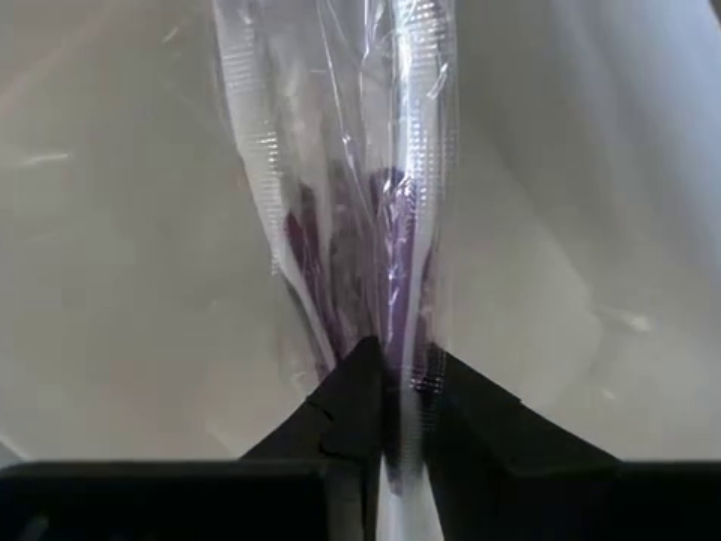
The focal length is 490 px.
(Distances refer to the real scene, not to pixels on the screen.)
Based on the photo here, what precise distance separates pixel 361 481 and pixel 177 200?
102 millimetres

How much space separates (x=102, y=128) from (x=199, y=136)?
0.025 m

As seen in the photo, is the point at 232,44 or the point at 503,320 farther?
the point at 503,320

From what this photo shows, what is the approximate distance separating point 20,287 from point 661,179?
0.641 ft

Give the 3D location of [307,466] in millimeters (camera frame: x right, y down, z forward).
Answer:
(-4, 15, 36)

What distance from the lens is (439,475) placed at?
8.6 cm

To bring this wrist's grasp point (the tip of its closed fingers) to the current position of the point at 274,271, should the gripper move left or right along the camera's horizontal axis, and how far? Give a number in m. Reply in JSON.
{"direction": "left", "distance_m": 0.034}

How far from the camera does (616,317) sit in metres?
0.162

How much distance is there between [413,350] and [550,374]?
0.309 feet

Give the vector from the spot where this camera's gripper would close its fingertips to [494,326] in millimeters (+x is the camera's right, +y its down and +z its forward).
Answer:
(34, -2, 47)

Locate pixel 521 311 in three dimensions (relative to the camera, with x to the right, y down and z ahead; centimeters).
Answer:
(5.2, 1.3, 15.7)

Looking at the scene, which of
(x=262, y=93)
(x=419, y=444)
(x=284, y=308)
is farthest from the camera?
(x=284, y=308)

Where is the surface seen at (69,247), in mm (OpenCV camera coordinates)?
(-79, -6, 131)

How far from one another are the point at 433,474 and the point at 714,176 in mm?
142

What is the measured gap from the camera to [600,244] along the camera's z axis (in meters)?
0.157

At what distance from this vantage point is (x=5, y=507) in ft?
0.116

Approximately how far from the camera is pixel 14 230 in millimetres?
127

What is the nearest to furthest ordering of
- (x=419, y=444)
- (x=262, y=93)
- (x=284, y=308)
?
1. (x=419, y=444)
2. (x=262, y=93)
3. (x=284, y=308)

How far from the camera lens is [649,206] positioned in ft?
0.521

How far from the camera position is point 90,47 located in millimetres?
123

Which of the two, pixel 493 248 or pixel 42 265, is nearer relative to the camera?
pixel 42 265

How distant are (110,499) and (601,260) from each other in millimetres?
158

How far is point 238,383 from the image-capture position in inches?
5.80

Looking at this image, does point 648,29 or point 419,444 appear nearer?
point 419,444

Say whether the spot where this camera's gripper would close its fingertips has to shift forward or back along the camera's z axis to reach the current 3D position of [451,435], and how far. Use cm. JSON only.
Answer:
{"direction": "back", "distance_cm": 3.2}

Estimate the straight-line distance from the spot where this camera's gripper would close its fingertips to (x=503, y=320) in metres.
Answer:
0.060

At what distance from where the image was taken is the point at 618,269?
160 millimetres
